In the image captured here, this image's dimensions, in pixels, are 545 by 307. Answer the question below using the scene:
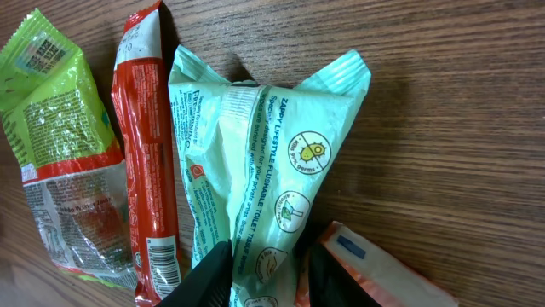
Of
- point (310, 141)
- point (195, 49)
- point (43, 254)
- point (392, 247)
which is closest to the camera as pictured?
point (310, 141)

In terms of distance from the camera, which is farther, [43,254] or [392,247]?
[43,254]

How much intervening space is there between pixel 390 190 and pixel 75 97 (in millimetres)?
170

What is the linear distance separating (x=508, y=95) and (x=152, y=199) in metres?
0.139

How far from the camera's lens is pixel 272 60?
11.6 cm

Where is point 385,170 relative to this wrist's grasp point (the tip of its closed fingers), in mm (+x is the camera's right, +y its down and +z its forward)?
(45, -28, 11)

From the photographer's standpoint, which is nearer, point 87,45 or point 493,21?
point 493,21

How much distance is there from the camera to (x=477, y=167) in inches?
3.64

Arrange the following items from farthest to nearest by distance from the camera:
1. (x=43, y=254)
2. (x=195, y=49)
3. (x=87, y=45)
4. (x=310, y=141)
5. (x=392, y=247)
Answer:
(x=43, y=254), (x=87, y=45), (x=195, y=49), (x=392, y=247), (x=310, y=141)

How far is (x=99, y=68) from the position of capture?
170 mm

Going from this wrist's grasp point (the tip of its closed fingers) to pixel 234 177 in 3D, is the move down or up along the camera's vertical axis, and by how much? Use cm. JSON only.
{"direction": "up", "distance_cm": 2.7}

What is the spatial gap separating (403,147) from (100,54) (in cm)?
17.4

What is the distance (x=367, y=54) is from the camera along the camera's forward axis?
9.9 centimetres

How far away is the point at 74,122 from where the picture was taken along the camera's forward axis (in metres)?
0.158

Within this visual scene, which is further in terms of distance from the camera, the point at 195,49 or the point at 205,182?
the point at 195,49

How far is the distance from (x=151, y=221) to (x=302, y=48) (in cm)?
10.0

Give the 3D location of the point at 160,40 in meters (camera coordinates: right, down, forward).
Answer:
(-0.053, -0.054, 0.132)

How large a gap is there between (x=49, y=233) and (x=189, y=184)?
181mm

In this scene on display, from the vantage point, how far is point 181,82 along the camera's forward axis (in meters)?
0.105

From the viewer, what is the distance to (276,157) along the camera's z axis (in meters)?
0.080

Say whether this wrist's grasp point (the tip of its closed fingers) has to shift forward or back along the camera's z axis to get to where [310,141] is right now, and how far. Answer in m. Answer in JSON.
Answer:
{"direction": "back", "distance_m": 0.018}

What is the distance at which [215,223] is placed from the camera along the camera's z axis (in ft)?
0.331

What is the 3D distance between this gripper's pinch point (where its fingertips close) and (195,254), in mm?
30

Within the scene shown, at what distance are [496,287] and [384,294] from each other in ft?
0.142

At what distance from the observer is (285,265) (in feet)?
0.304

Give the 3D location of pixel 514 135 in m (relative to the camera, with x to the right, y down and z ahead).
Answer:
(0.077, -0.005, 0.086)

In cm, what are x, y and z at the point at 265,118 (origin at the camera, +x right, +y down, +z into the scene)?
(-0.1, -1.0, 7.9)
